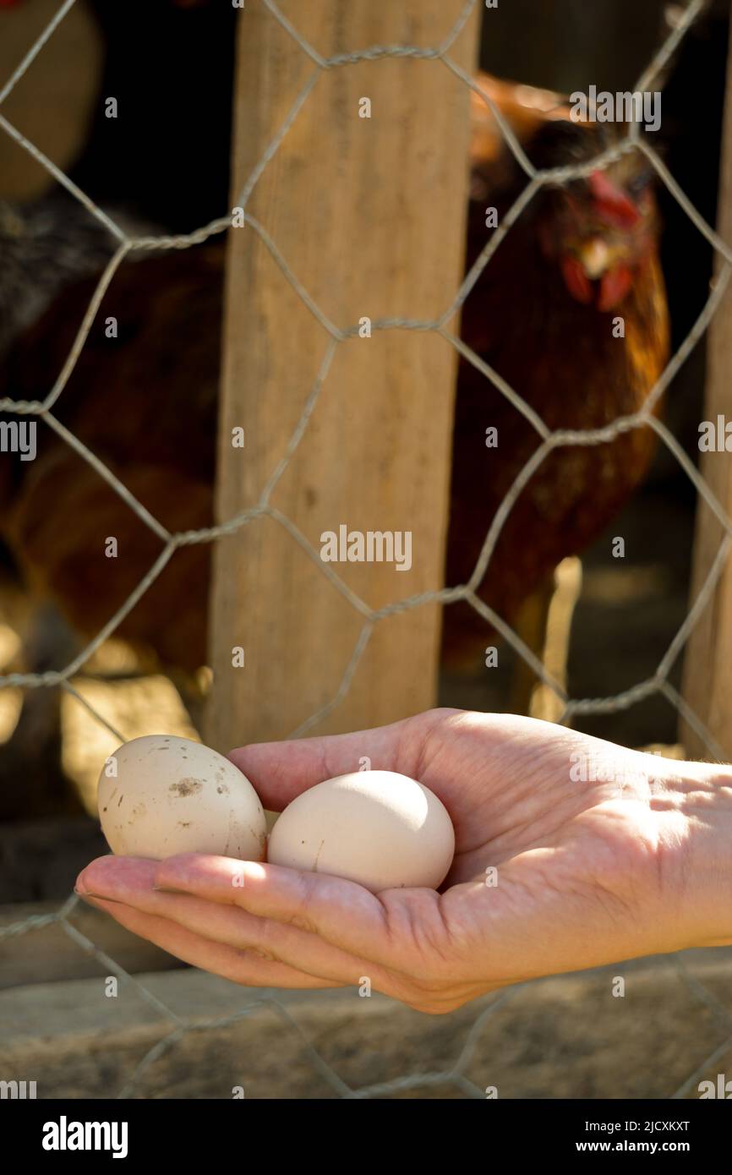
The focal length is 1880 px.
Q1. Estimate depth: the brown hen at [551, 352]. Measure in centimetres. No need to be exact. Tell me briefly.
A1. Looks like 92 cm.

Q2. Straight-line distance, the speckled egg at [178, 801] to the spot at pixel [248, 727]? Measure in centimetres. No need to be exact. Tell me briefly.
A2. About 11 cm apart.

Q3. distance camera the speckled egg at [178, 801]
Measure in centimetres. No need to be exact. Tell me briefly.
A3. Maybe 57 cm.

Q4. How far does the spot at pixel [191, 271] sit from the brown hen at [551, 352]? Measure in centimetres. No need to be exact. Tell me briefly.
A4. The distance is about 24 cm.

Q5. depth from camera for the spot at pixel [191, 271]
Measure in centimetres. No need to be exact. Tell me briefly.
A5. It's about 105 cm away.

